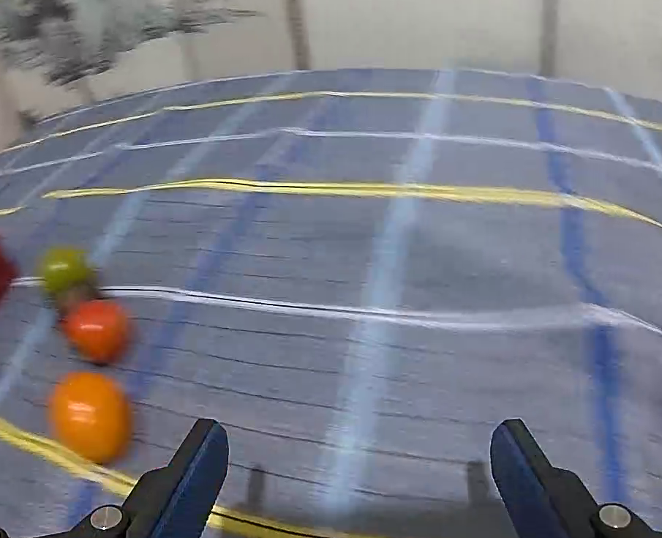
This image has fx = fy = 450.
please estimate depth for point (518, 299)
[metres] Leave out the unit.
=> 0.203
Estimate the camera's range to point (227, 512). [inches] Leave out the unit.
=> 5.8
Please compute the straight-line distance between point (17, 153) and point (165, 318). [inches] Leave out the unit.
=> 23.8
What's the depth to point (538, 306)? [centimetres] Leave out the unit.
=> 19.6
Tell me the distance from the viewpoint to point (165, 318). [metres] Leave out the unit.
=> 0.233
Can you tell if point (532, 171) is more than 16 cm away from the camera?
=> yep
